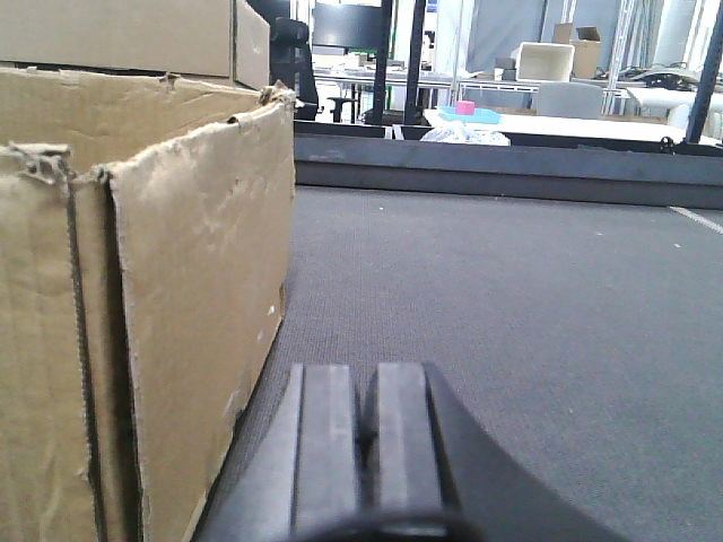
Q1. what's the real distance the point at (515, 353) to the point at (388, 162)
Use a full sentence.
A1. The segment joining the point at (515, 353) and the point at (388, 162) has a length of 517 millimeters.

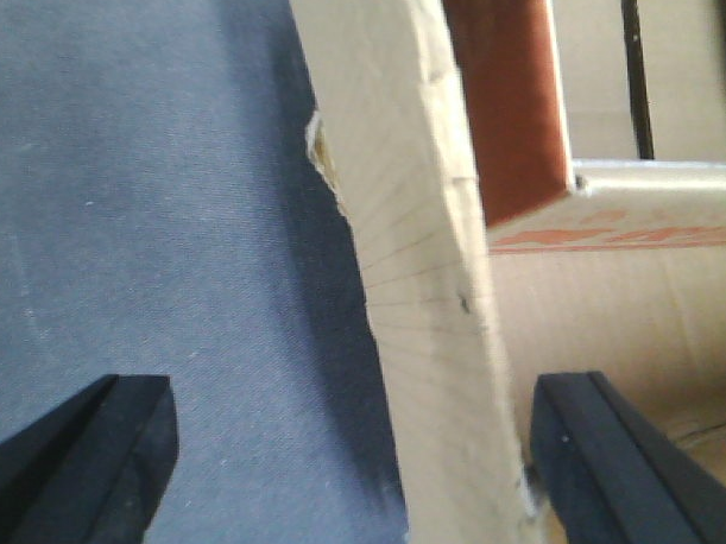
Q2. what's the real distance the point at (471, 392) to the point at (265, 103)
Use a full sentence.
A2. The segment joining the point at (471, 392) and the point at (265, 103) has a length of 237 millimeters.

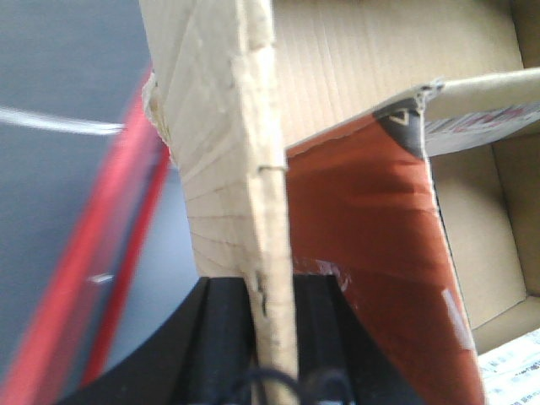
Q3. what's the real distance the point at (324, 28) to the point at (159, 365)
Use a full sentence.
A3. The segment joining the point at (324, 28) and the point at (159, 365) has a length of 272 millimeters.

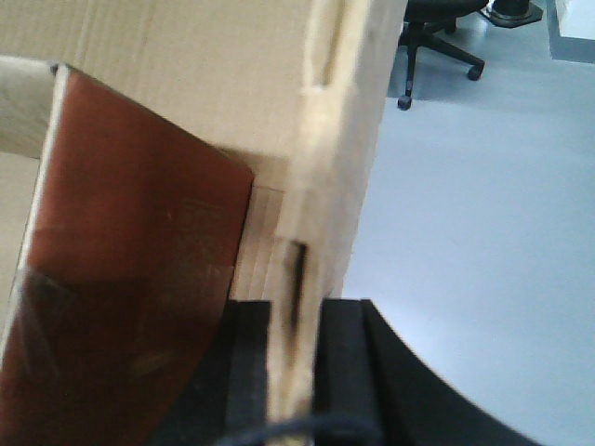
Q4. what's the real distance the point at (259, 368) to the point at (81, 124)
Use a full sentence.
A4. The segment joining the point at (259, 368) and the point at (81, 124) has a length of 102 millimeters.

